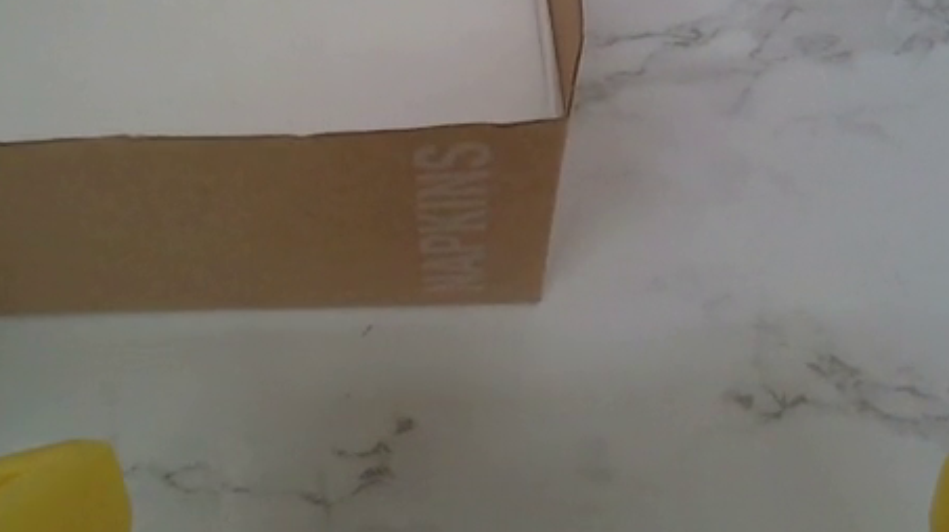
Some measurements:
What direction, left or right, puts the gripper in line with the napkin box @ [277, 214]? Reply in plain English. That's left.
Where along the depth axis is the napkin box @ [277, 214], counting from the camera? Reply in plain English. It's 13.8 centimeters away.
